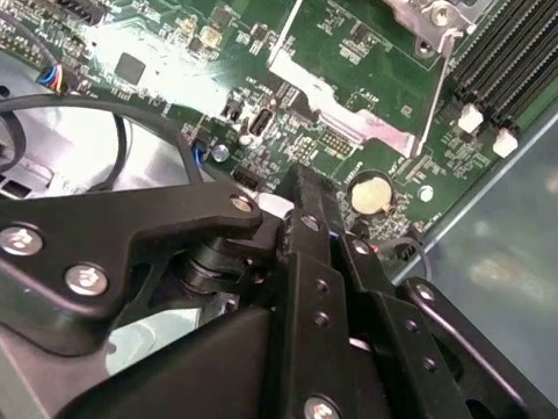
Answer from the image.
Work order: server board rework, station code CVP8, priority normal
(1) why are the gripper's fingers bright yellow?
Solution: They're not, they're black
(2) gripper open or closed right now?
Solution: Looks closed
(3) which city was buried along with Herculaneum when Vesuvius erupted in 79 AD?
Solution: Pompeii
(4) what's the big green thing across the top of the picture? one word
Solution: Motherboard
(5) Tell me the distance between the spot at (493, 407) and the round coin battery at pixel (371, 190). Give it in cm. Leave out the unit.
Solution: 13.4
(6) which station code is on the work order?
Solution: CVP8
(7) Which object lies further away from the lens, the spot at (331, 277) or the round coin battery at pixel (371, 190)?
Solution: round coin battery at pixel (371, 190)
